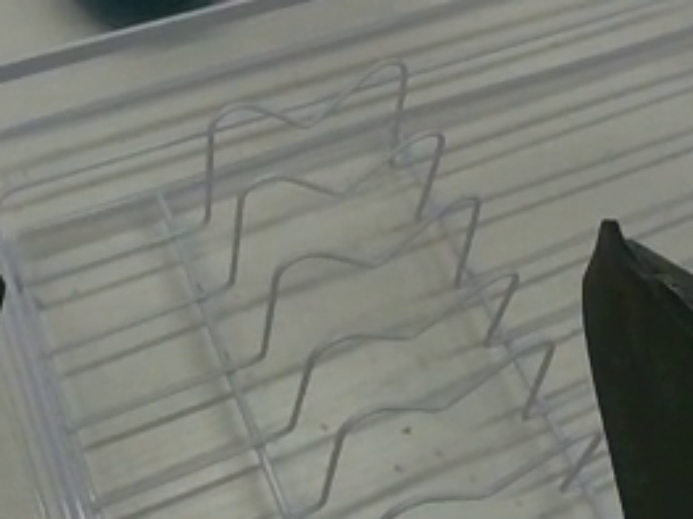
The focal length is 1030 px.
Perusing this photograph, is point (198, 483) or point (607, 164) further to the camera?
point (607, 164)

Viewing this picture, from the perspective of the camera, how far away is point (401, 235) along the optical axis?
1.486 feet

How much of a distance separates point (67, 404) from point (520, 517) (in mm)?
181

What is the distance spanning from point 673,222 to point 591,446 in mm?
120

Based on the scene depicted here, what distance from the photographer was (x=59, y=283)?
16.43 inches

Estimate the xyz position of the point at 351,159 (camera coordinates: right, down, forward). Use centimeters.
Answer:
(0.2, -4.6, 46.4)

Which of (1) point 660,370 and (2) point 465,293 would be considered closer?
(1) point 660,370

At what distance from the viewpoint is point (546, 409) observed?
0.434 meters

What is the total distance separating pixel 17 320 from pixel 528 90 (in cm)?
25.8

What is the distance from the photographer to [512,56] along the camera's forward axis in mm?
502

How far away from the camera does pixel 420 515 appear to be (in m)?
0.409

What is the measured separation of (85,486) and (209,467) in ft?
0.151

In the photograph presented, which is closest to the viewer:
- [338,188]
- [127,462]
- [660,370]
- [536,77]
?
[660,370]

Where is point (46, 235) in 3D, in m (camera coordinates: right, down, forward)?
(-0.124, -0.010, 0.423)

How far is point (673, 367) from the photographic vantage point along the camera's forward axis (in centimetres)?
11.9

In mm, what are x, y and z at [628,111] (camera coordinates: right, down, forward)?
(139, -73, 502)

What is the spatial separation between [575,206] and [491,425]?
0.113 m

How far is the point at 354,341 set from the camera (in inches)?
16.96

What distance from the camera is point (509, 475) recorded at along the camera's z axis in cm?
42.0

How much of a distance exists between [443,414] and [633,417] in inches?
11.65

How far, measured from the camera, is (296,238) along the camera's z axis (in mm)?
444

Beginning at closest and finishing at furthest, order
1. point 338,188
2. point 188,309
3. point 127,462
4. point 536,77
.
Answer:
point 127,462, point 188,309, point 338,188, point 536,77

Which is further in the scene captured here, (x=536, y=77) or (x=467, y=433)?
(x=536, y=77)
